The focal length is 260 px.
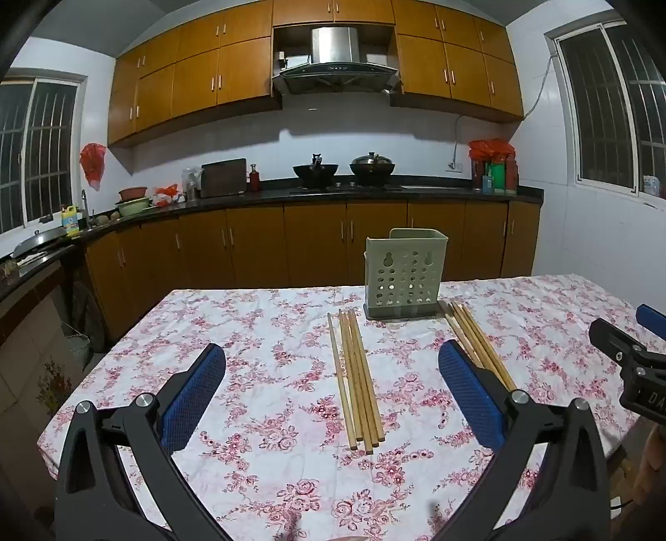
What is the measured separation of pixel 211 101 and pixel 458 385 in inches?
81.12

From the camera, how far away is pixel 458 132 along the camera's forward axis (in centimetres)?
184.3

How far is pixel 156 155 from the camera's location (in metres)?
1.86

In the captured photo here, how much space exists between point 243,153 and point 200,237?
847 millimetres

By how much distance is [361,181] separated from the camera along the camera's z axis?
1.74 m

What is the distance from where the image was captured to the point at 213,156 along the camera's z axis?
74.87 inches

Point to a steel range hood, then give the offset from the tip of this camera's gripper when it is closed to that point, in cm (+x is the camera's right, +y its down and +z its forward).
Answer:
[334, 63], offset (1.7, -138.3, 114.5)

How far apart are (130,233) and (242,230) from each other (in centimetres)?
89.1

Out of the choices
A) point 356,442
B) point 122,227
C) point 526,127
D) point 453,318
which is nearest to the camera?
point 356,442

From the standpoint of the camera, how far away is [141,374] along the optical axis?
0.28 metres

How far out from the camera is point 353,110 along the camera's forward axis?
1.81 metres

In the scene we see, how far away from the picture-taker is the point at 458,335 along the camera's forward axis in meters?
0.37

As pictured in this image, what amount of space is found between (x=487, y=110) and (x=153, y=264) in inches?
115.25

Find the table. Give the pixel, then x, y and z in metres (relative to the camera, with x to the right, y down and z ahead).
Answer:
[258,316], at (-0.136, 0.085, 0.456)

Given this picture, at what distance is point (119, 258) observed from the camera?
1305mm

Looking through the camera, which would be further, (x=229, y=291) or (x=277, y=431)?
(x=229, y=291)

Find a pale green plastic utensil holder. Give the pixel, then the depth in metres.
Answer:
(401, 275), 0.408 metres

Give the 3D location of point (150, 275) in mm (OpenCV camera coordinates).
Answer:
(-1421, 43, 1645)

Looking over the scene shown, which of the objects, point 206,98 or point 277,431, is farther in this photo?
point 206,98

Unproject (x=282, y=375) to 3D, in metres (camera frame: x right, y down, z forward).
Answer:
(-0.065, 0.137, 0.312)
